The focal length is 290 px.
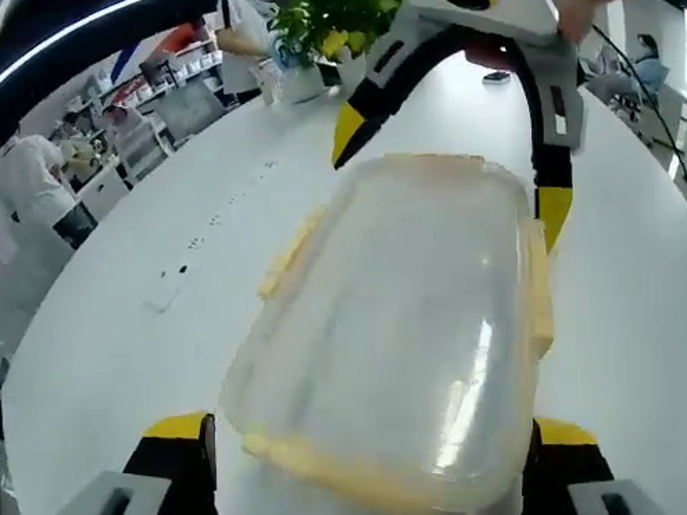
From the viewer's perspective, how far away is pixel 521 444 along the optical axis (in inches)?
2.60

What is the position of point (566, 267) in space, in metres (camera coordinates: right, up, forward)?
(0.163, -0.003, 0.171)

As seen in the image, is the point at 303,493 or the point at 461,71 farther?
the point at 461,71

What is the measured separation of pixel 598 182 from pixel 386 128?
303 mm

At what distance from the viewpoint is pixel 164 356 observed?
213 millimetres

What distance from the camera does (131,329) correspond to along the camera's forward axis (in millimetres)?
252

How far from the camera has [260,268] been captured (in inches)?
9.97

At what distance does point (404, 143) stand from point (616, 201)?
10.59 inches

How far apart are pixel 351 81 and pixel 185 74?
441.7 cm

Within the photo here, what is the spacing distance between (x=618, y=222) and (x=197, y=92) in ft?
8.100

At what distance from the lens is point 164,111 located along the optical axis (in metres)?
1.608

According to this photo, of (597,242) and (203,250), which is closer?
(597,242)

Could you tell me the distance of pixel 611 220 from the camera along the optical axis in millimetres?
188

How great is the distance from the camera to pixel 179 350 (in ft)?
0.698

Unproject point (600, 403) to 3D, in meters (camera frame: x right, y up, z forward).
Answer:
(0.143, -0.079, 0.102)

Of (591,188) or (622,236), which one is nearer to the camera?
(622,236)

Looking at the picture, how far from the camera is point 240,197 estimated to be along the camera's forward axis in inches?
14.50
